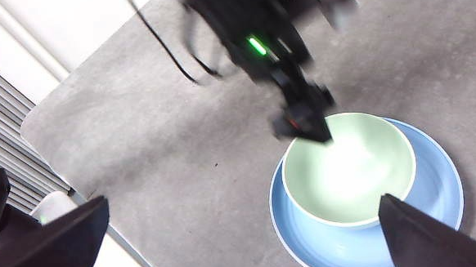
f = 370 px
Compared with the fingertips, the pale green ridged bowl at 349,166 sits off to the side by 127 mm right.
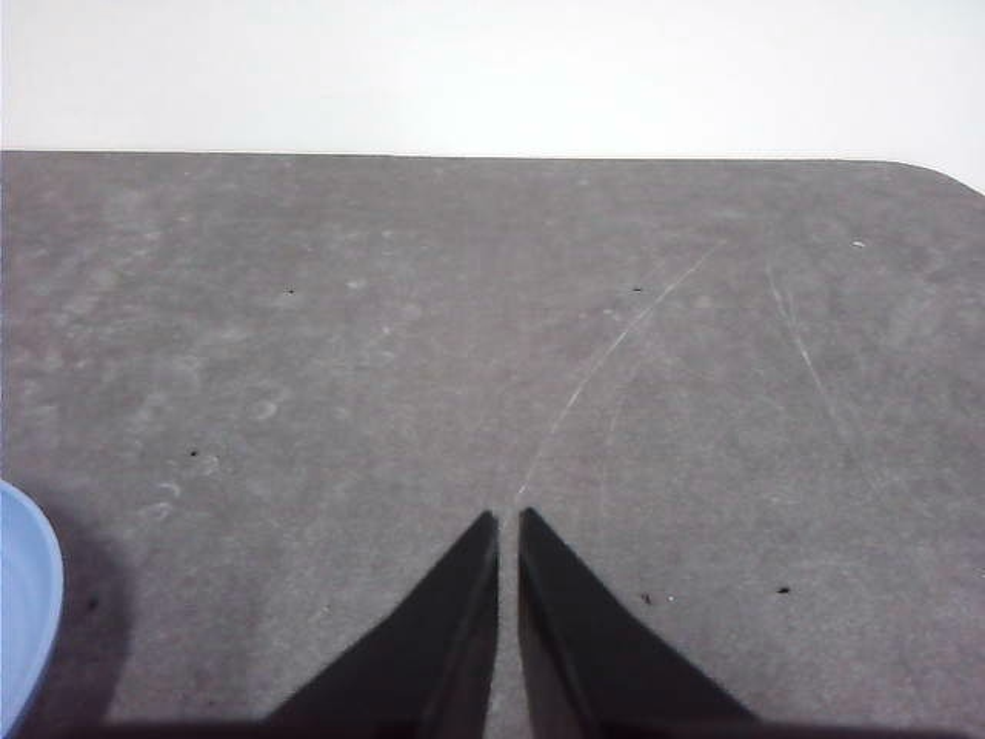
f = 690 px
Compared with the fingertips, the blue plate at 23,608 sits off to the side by 161 mm left.
